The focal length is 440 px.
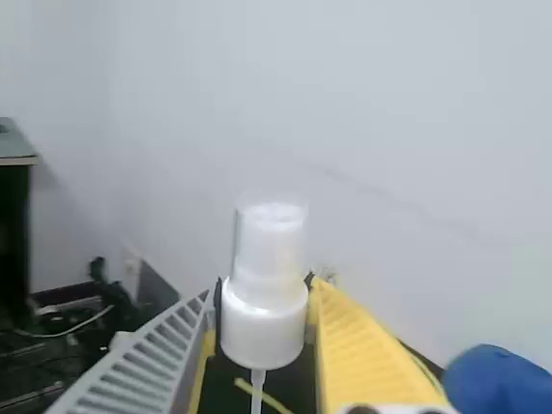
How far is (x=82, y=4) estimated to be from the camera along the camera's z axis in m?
1.633

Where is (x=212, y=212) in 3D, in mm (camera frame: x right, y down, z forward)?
(-170, 14, 1168)

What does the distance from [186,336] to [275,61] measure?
89.3 cm

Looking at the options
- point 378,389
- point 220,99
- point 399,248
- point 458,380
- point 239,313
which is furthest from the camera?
point 220,99

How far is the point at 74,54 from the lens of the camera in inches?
66.31

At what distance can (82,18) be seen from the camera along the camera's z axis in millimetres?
1650

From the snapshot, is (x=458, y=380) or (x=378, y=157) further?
(x=378, y=157)

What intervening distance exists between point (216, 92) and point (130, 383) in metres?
1.072

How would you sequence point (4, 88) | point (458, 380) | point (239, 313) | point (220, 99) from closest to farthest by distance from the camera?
point (239, 313)
point (458, 380)
point (220, 99)
point (4, 88)

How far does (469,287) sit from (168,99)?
3.176ft

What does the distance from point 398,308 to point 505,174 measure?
0.918 feet

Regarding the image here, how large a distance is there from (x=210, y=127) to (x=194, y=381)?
1073 mm

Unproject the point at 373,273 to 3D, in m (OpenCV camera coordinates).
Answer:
(0.173, 0.117, 0.783)

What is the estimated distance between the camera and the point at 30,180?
67.71 inches

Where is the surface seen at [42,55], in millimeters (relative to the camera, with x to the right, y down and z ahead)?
(-895, -579, 1672)

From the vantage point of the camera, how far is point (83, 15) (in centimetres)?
164.3

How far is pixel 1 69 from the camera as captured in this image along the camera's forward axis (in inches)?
65.62

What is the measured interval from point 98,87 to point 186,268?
0.824 metres

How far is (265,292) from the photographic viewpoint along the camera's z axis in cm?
12.4

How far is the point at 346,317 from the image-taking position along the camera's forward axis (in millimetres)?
115

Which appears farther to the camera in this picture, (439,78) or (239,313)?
(439,78)

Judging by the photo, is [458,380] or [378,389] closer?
[378,389]

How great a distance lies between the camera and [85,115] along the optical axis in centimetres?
174.5
